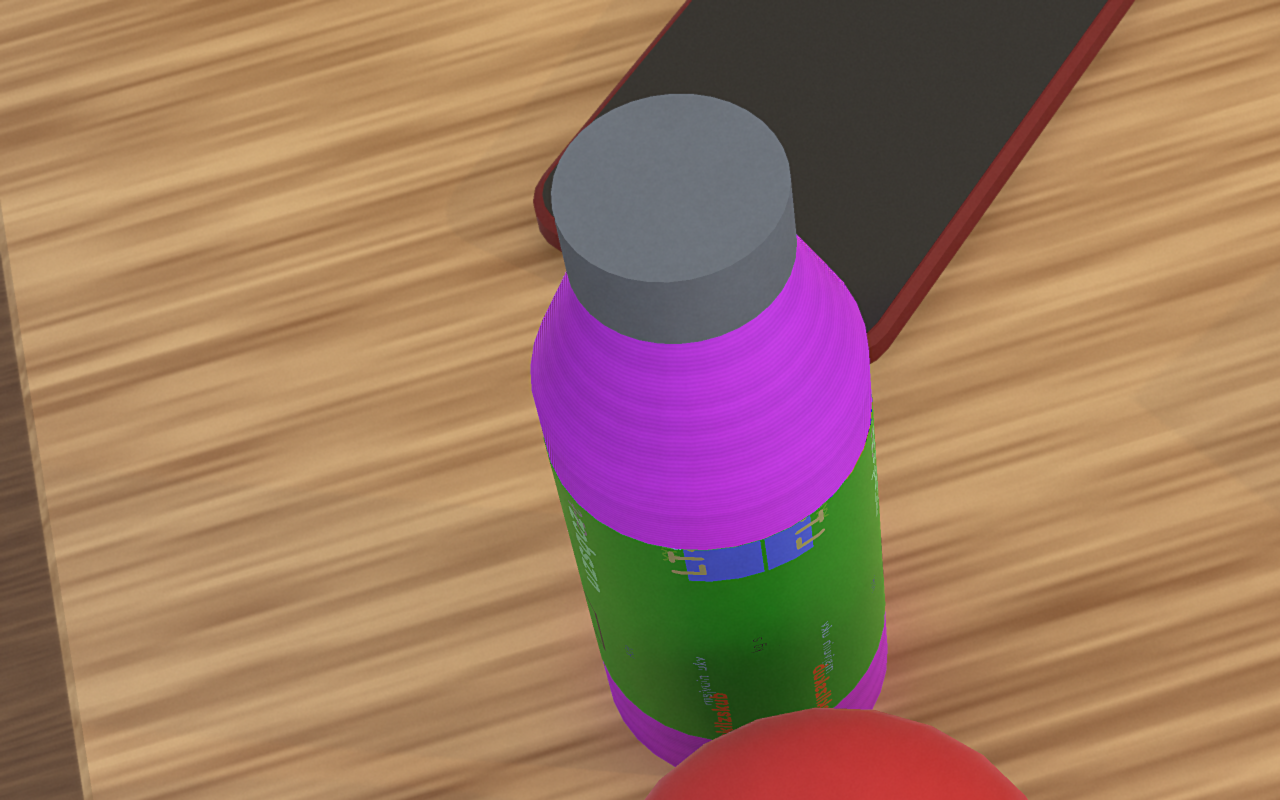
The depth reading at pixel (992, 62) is 0.47 meters.
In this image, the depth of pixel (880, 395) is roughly 0.44 meters.
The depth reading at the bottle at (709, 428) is 0.32 meters.
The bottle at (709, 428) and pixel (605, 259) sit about 0.03 meters from each other.
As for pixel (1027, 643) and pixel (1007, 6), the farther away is pixel (1007, 6).
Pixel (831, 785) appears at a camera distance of 0.33 meters.
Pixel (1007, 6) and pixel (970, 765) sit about 0.19 meters from each other.
